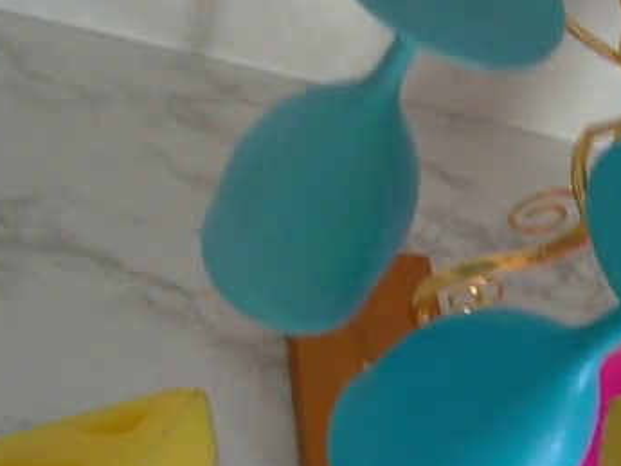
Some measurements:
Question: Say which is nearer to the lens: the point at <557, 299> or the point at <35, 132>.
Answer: point at <35, 132>

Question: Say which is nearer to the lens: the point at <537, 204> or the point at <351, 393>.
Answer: point at <351, 393>

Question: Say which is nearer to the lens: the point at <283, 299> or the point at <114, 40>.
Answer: point at <283, 299>

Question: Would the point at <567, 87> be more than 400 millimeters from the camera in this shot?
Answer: Yes

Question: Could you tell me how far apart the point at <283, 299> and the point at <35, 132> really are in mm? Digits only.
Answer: 328

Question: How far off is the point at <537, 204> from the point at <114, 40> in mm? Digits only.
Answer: 413

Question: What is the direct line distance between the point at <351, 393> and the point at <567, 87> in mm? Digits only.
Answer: 520

